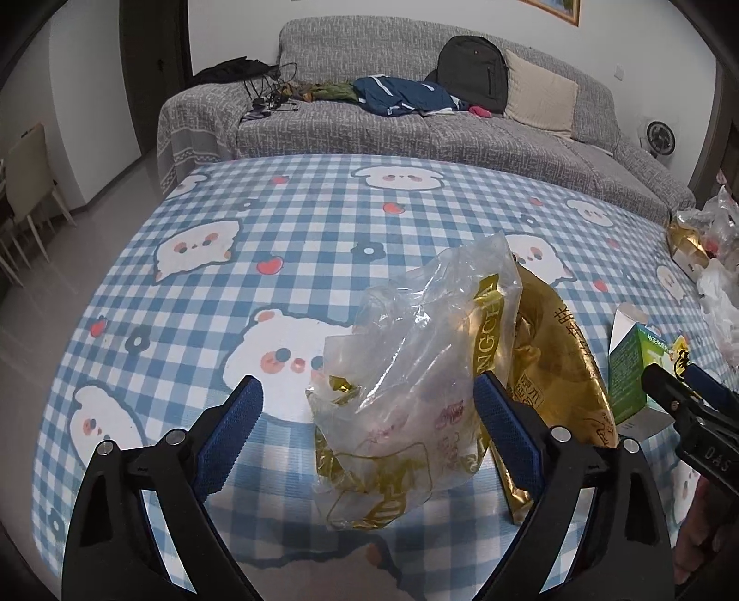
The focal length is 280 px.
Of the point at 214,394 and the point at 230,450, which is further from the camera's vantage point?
the point at 214,394

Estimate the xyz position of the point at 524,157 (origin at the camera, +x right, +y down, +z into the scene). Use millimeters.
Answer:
(498, -459, 712)

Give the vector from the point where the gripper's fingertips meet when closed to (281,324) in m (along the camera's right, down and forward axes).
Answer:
(-0.060, -0.020, 0.065)

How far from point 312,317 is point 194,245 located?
0.533 ft

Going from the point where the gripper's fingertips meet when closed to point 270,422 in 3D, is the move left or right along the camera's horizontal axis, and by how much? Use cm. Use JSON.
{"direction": "left", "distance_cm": 5.6}

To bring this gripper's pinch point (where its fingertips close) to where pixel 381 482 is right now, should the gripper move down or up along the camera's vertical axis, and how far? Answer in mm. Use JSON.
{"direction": "down", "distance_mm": 26}

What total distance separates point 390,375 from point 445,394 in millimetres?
22

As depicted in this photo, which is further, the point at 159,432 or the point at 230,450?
the point at 159,432

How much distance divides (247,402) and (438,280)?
3.32 inches

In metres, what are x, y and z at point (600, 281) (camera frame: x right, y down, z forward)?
(0.267, -0.025, 0.244)

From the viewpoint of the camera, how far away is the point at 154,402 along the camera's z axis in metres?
0.147

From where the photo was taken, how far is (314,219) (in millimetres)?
276

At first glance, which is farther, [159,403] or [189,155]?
[189,155]

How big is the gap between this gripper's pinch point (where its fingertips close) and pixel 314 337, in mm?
70

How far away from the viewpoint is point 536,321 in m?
0.134

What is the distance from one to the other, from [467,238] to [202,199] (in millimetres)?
328

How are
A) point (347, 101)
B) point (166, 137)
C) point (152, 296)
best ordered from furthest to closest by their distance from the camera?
point (347, 101)
point (166, 137)
point (152, 296)

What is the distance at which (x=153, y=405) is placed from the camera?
0.145 m

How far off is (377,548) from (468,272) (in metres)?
0.143

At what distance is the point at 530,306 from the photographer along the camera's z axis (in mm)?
139

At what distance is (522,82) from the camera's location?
2.876 ft

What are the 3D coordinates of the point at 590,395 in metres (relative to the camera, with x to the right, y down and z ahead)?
(0.097, 0.040, 0.090)

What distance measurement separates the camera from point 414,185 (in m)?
0.334

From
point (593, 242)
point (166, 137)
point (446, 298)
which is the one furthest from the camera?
point (166, 137)

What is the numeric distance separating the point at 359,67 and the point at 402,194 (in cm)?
114.5

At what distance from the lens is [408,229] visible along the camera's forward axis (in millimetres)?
271

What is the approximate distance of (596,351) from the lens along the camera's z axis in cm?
18.6
